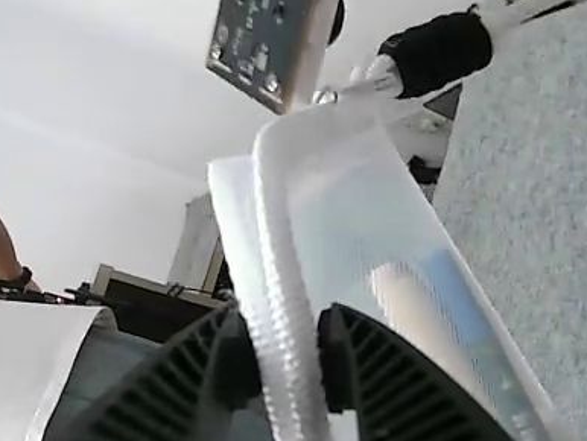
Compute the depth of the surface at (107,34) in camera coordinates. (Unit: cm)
It's roughly 145.7cm from the lens.
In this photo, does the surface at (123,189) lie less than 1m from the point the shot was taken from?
nope
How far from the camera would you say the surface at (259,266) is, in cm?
Somewhere near 13.1cm.
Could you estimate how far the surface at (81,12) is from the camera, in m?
Depth: 1.417m.
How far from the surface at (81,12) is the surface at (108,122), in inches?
Close to 11.6in.
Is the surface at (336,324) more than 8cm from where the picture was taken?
yep
